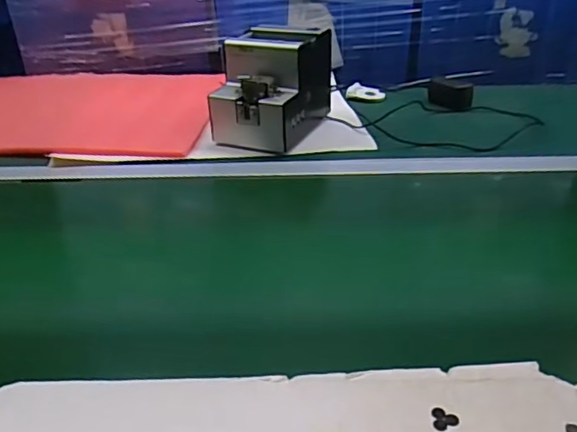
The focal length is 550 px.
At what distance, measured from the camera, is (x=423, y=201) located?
126.5 centimetres

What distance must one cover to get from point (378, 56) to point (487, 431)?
919mm

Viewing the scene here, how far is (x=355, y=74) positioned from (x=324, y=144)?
0.408 metres

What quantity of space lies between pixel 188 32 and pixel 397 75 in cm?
44.9

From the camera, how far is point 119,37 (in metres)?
1.124

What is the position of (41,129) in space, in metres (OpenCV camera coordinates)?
(-0.421, -0.148, 0.933)

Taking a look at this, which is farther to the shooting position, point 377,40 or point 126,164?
point 377,40

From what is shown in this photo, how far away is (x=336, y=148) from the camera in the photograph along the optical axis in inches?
32.60

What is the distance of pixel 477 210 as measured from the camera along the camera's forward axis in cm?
121.8

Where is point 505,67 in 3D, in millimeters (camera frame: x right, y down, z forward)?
(468, -321, 1198)

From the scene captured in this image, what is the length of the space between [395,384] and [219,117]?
51.9cm

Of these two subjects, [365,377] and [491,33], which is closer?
[365,377]

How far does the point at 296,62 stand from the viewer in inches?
31.07

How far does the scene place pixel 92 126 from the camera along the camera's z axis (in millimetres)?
944

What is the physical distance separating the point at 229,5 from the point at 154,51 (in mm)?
182

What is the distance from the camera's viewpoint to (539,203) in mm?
1143

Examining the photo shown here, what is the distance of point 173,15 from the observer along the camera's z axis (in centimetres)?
110.1

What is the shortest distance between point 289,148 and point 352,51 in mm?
442

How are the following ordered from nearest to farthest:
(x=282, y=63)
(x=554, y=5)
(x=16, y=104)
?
(x=282, y=63), (x=16, y=104), (x=554, y=5)

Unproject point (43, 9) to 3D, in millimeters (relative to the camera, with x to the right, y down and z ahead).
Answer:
(-485, -409, 1086)

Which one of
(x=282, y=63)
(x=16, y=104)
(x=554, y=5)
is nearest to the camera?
(x=282, y=63)

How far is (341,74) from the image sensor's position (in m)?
1.171

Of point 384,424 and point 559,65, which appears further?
point 559,65
